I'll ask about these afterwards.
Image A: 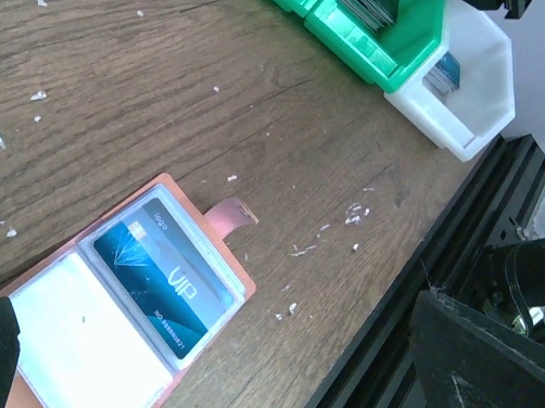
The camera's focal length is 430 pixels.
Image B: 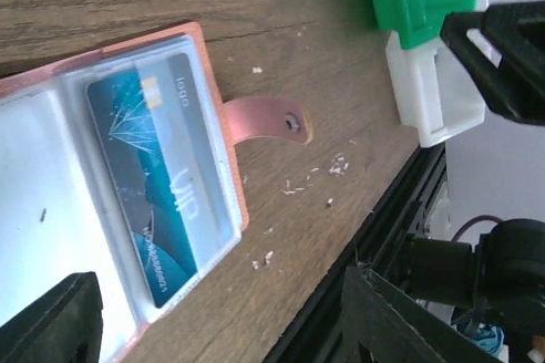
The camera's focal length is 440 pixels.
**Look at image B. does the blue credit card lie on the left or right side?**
Left.

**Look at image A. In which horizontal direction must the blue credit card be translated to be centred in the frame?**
Right.

